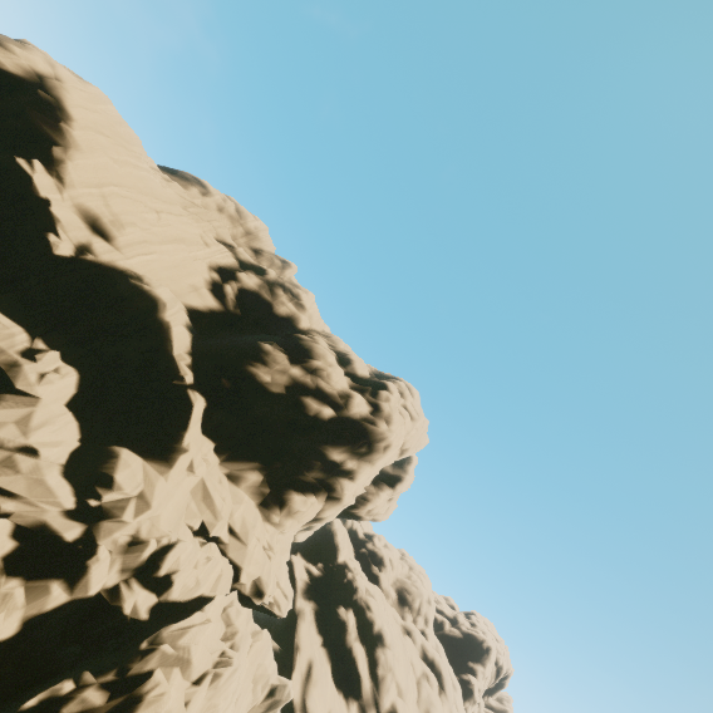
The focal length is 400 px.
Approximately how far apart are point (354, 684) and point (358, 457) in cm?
2149

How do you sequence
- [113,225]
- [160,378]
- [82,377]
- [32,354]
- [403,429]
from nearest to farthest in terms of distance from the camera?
[32,354] → [82,377] → [160,378] → [113,225] → [403,429]

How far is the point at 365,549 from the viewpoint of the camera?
52.2 meters

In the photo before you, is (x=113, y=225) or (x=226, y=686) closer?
(x=226, y=686)

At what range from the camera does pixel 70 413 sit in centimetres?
1726

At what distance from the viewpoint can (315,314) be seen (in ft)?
115

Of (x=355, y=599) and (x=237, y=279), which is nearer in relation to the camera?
(x=237, y=279)

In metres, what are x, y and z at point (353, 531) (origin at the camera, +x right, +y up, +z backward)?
(-0.40, -23.09, -54.02)

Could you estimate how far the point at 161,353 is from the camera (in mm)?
20892

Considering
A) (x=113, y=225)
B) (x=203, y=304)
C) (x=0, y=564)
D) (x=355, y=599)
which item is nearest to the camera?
(x=0, y=564)

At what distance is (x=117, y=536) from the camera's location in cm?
1470

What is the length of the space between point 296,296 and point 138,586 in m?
24.2

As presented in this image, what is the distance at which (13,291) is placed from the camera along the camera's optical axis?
61.7 feet

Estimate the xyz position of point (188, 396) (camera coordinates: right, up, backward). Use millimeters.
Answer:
(-8384, -1952, -20491)

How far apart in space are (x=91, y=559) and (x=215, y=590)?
5.35 m

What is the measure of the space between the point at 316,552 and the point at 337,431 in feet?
89.5

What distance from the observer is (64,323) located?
19.8m

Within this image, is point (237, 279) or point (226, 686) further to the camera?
point (237, 279)

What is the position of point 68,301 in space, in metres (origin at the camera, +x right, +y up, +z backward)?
(-13.90, 2.66, -19.80)

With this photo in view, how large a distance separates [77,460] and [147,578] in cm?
532

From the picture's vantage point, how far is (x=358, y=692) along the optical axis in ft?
109

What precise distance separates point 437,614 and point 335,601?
27.9 m

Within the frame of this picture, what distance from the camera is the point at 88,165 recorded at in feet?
72.4
